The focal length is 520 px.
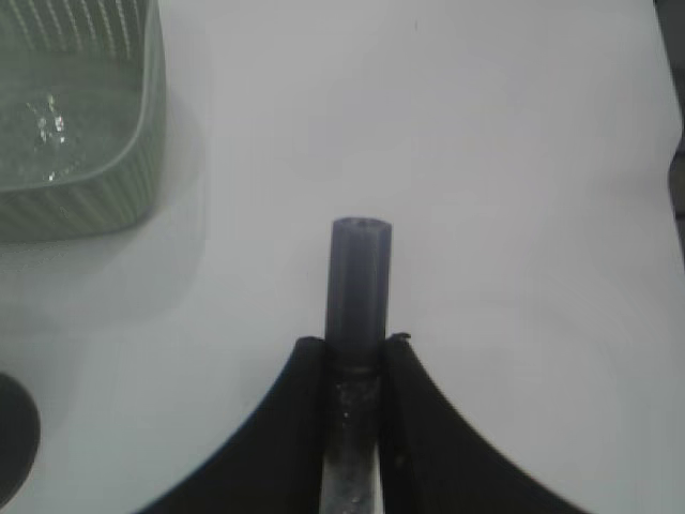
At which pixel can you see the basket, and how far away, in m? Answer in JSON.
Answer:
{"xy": [76, 203], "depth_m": 0.258}

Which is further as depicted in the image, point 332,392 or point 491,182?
point 491,182

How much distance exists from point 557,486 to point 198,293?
238 millimetres

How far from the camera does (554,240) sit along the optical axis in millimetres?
363

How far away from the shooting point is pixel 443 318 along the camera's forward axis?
0.33 m

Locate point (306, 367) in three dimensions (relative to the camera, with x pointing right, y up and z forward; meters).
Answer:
(-0.007, -0.025, 0.102)

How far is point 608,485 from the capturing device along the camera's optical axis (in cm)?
31.1

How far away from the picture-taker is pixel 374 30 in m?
0.41

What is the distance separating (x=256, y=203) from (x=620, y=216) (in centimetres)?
25.6

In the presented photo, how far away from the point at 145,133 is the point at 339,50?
0.618 ft

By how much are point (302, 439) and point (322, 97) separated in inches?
12.91

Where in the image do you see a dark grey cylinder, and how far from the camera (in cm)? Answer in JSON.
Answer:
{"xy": [362, 272], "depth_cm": 10.7}

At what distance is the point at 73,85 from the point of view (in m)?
0.35

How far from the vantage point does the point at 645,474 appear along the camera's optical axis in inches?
12.46

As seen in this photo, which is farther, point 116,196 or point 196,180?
point 196,180

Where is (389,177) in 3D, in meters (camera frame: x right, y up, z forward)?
(0.032, 0.043, 0.364)

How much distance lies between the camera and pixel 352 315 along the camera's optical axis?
109 millimetres

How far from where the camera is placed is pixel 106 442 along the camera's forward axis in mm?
286

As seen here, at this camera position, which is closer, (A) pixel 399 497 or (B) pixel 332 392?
(A) pixel 399 497
